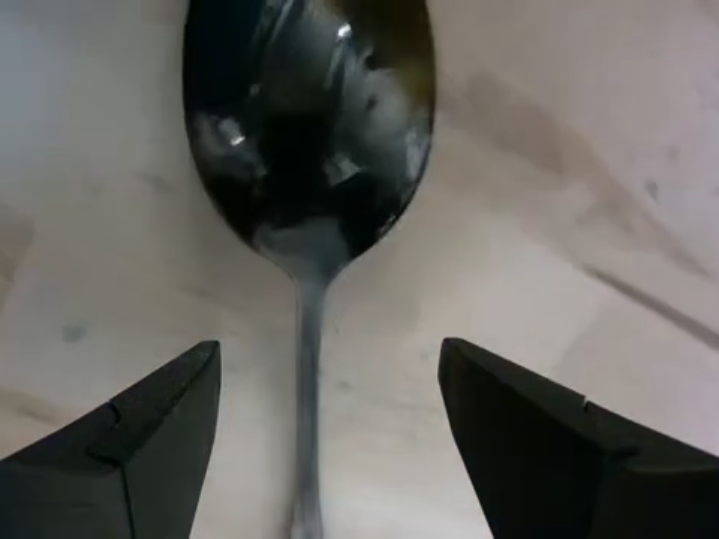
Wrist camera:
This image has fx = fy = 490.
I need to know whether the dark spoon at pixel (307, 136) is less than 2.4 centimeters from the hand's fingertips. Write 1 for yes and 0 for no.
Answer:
0
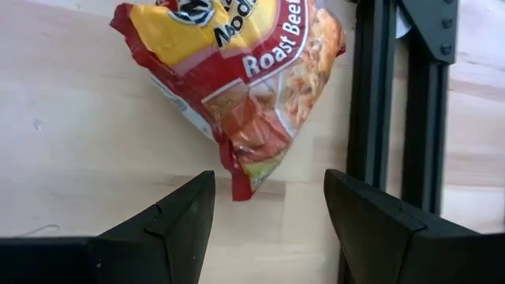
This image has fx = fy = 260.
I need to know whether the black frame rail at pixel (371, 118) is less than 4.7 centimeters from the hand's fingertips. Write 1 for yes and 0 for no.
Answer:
0
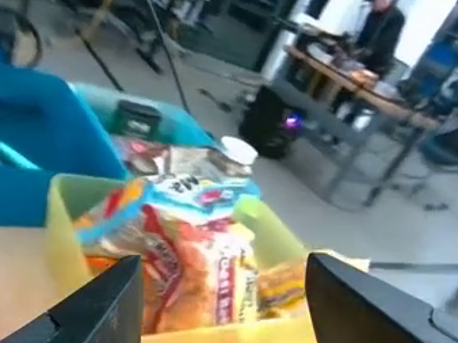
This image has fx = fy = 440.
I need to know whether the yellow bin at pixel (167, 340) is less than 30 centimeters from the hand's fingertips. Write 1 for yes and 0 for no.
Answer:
1
